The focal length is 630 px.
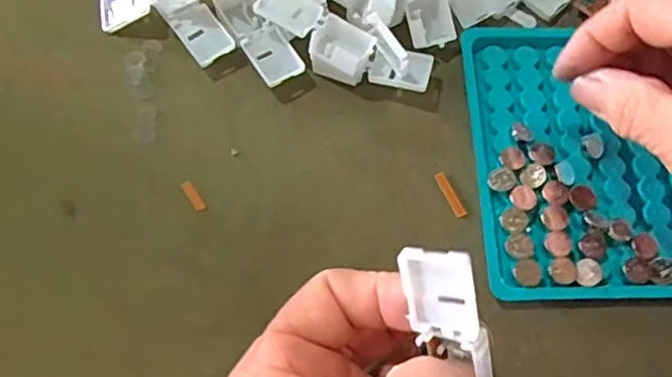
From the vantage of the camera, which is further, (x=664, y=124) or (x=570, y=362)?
(x=570, y=362)

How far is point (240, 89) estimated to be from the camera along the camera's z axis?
0.29m

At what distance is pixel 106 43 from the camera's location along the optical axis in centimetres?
29.8

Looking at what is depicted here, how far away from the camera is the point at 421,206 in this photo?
0.28 meters

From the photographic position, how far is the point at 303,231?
0.894 feet

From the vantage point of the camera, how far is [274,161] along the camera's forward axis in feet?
0.93

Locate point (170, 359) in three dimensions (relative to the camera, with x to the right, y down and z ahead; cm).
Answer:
(-6.5, 6.7, 24.7)

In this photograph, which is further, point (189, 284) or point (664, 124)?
point (189, 284)

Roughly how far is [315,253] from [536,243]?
93mm

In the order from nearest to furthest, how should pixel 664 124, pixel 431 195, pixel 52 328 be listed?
pixel 664 124, pixel 52 328, pixel 431 195

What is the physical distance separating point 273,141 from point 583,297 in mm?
149

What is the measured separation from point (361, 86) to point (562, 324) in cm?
13.8

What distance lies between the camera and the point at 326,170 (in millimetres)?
285

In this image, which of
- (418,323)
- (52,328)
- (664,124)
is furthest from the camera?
(52,328)

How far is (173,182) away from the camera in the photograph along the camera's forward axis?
27.3 centimetres

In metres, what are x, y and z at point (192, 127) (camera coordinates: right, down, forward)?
(-0.065, -0.028, 0.285)

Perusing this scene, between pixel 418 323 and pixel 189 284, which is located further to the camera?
pixel 189 284

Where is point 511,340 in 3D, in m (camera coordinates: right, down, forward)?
(0.072, 0.062, 0.258)

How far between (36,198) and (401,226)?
15.7cm

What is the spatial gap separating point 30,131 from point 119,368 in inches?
4.52

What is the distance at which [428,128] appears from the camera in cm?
29.2

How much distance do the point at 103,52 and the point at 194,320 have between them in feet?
0.44

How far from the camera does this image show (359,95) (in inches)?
11.69
